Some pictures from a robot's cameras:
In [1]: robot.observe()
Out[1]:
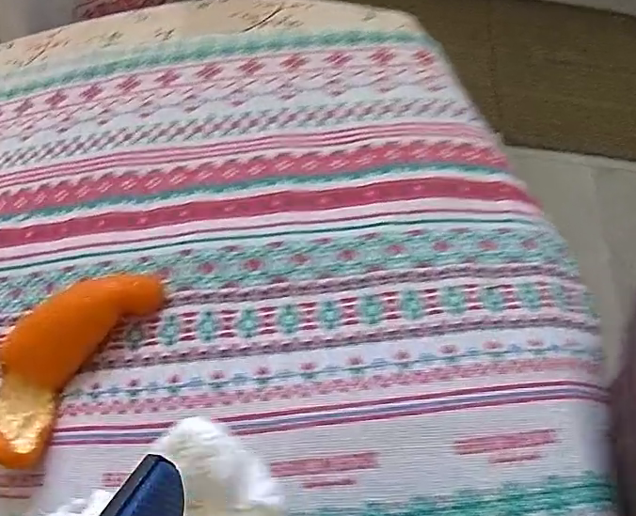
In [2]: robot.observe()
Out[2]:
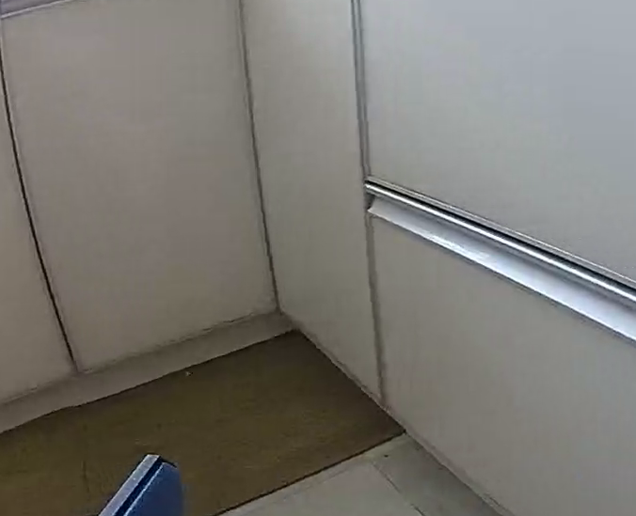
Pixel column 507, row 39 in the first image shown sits 82.3cm from the camera.
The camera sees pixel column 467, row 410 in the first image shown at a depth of 22.0cm.
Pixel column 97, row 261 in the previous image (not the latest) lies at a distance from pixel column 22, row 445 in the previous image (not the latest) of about 10.5cm.
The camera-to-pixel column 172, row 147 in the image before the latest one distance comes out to 33.6cm.
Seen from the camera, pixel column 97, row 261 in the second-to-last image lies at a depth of 28.7cm.
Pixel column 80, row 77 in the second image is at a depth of 85.0cm.
